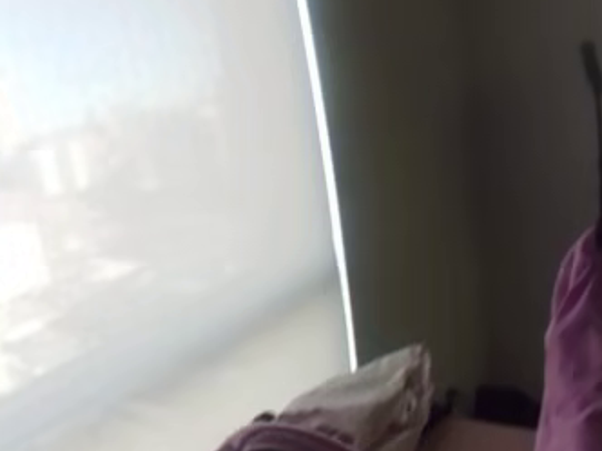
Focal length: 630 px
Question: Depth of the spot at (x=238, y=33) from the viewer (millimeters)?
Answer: 1121 mm

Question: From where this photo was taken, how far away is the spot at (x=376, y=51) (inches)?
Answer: 59.7 in

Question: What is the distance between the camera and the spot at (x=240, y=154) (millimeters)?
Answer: 1135 mm

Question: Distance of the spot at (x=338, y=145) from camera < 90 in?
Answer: yes

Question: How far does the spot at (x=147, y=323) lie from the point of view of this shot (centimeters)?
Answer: 96.6 cm

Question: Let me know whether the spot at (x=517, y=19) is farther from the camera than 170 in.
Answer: no

